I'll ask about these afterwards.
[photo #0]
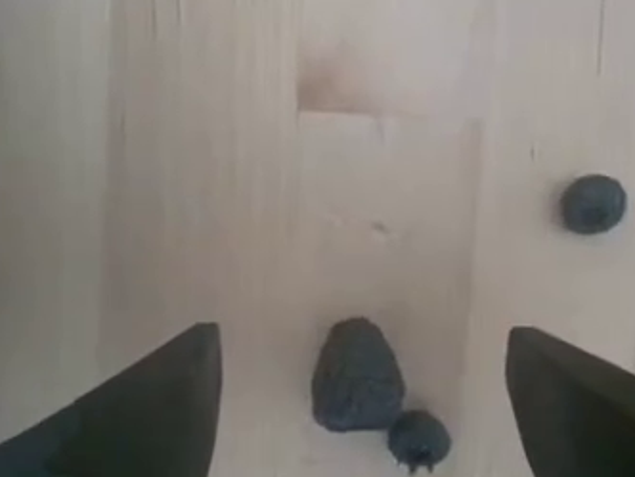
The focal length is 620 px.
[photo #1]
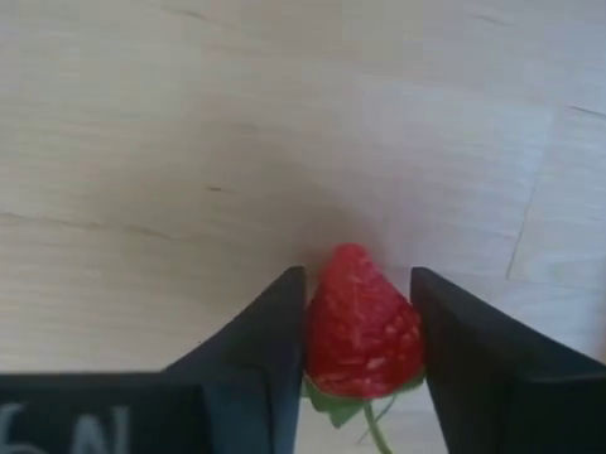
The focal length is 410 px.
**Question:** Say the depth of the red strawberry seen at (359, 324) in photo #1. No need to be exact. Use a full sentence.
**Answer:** The z-distance from the camera to the red strawberry seen at (359, 324) in photo #1 is 9 centimetres.

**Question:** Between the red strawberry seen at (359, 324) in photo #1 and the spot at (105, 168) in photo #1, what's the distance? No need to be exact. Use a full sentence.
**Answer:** The distance from the red strawberry seen at (359, 324) in photo #1 to the spot at (105, 168) in photo #1 is 7 centimetres.

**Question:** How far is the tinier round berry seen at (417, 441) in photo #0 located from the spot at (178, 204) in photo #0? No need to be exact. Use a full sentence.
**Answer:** The direct distance between the tinier round berry seen at (417, 441) in photo #0 and the spot at (178, 204) in photo #0 works out to 8 centimetres.

